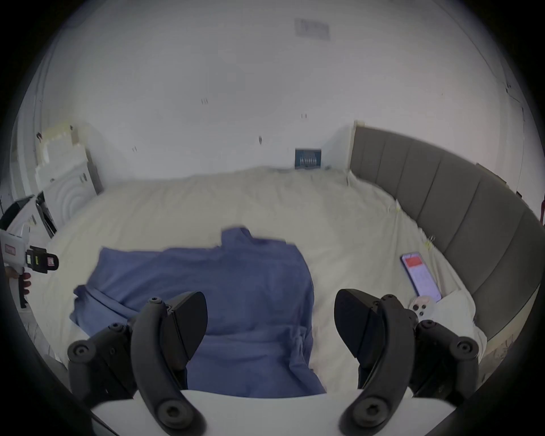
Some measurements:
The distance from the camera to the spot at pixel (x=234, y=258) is 35.6 cm.
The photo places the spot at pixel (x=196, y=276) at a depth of 32.6 cm.
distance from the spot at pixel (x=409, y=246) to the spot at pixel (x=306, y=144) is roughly 83.5 cm
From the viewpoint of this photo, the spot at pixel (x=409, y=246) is 36.0 cm away.
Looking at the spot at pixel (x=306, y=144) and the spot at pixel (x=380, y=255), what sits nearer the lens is the spot at pixel (x=380, y=255).
